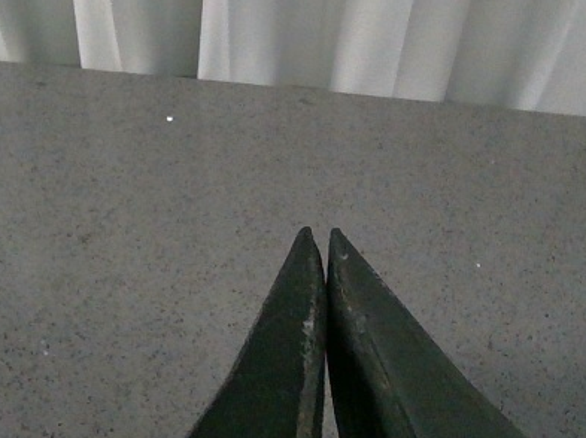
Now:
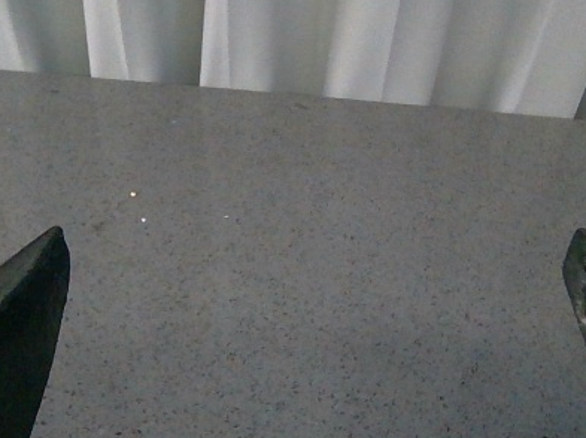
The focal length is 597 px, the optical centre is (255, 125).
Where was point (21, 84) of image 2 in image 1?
[5, 75]
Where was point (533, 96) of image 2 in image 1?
[555, 93]
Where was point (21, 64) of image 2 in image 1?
[6, 54]
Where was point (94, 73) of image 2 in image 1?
[84, 64]
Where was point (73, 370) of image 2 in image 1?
[53, 408]
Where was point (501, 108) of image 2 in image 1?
[522, 105]
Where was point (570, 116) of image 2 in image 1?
out of view
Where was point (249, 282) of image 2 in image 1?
[250, 304]
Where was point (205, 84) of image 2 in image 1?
[203, 76]
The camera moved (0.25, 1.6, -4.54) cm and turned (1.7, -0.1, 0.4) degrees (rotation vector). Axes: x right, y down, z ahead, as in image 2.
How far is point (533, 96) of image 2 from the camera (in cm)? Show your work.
Match in image 1: (555, 93)
Lens distortion: small
Without the rotation = (555, 93) rotated by (-1.7, 0.1, -0.4) degrees = (556, 109)
Shift in x = 556 − 533 = 23 px
Pixels from centre = 556 − 255 = 301 px
Depth = (focal length × move right − pixels from centre × move ahead) ÷ shift = (597 × 0.25 − 301 × (-4.54)) ÷ 23 = (149.25 − (-1366.54)) ÷ 23 = 1515.79 ÷ 23 = 65.9 cm
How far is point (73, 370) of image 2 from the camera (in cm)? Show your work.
Match in image 1: (53, 408)
Lens distortion: small
Without the rotation = (53, 408) rotated by (-1.7, 0.1, -0.4) degrees = (53, 431)
Shift in y = 431 − 370 = 61 px
Pixels from centre = 431 − 125 = 306 px
Depth = (focal length × move down − pixels from centre × move ahead) ÷ shift = (597 × 1.6 − 306 × (-4.54)) ÷ 61 = (955.2 − (-1389.24)) ÷ 61 = 2344.44 ÷ 61 = 38.4 cm
